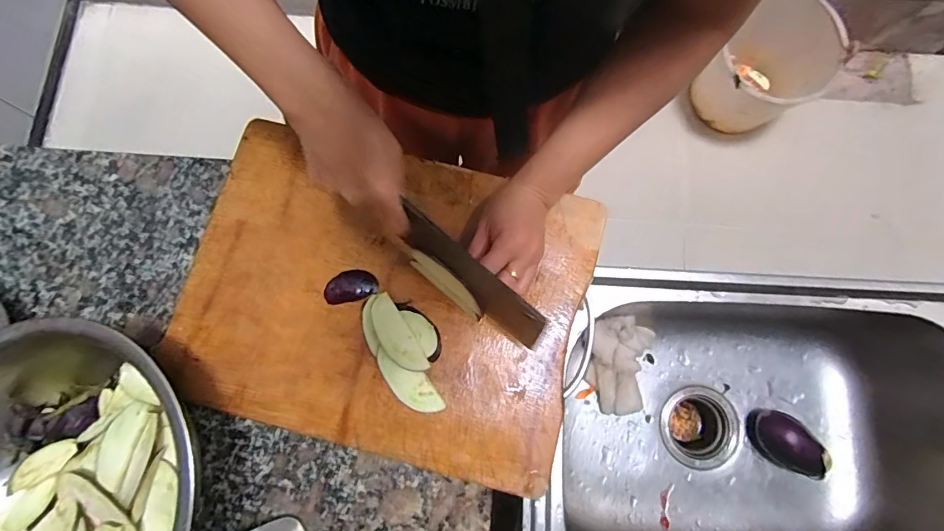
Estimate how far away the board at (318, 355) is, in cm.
43.9
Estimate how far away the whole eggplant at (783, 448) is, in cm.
59.8
